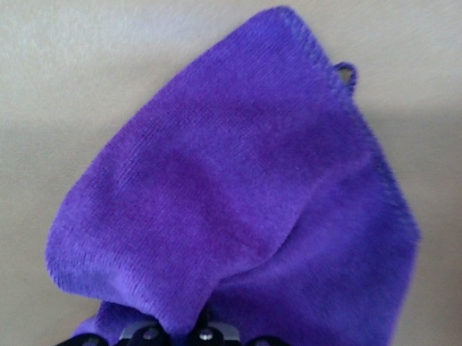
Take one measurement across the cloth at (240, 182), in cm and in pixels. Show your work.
True size: about 13.7 cm
Edges: (97, 157), (410, 212)
Size in pixels = sqrt((410 - 97)^2 + (212 - 157)^2) = 318 px
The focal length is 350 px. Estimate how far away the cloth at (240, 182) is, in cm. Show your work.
Distance = focal length * true size / size in pixels = 350 * 13.7 / 318 = 15.1 cm
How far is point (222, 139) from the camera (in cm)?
14.0
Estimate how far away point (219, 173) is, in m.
0.141
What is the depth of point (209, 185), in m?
0.141
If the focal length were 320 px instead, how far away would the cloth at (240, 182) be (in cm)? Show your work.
Distance = focal length * true size / size in pixels = 320 * 13.7 / 318 = 13.8 cm
